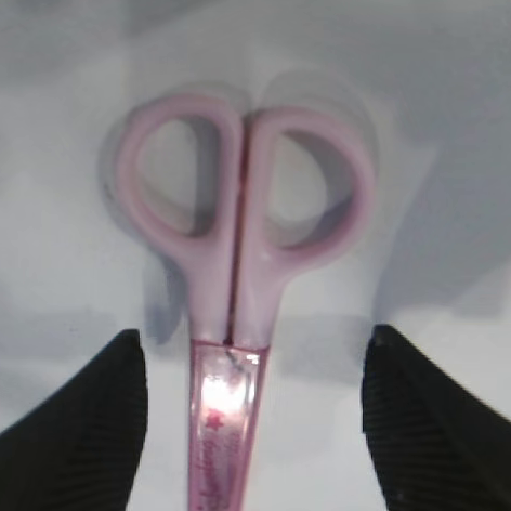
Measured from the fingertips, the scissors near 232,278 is 0.019 metres away.
